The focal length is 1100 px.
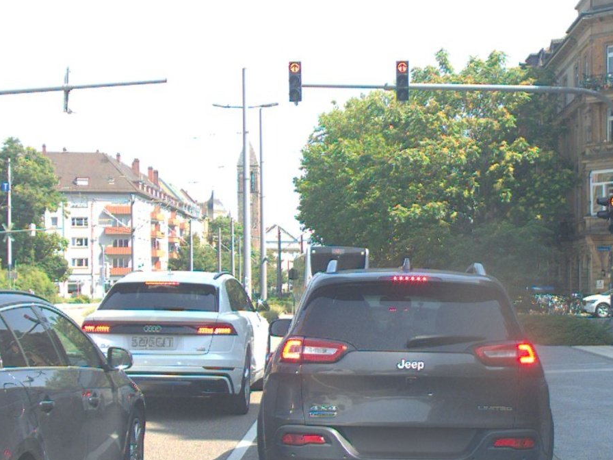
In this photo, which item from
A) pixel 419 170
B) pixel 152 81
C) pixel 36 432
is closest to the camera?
pixel 36 432

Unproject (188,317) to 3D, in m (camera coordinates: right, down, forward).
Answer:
(-1.33, 0.95, 12.56)

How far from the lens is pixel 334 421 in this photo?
6.25 m

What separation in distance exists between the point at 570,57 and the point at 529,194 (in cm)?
1161

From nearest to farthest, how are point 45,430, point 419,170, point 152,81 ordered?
point 45,430
point 152,81
point 419,170

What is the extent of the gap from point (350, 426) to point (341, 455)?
186 mm

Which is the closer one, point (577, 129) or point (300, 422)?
point (300, 422)

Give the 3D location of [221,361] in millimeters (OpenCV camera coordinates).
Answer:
(-963, 1420, 12544)

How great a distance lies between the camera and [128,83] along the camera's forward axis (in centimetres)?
2360

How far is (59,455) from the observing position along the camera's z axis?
6.19 m

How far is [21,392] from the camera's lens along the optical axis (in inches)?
210

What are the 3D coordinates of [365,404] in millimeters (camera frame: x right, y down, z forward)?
(338, 948, 6238)

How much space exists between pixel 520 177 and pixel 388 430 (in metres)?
68.6

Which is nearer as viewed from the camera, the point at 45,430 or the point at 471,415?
the point at 45,430

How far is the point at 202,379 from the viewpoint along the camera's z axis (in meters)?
12.5

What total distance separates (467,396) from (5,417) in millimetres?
2585

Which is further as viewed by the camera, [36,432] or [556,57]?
[556,57]

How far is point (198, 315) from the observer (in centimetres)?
1267

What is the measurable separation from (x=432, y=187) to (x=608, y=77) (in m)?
11.6

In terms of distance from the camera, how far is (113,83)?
23550 mm

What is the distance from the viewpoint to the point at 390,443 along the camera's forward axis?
632 cm

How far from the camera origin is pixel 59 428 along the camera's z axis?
606cm

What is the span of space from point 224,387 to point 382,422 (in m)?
6.53
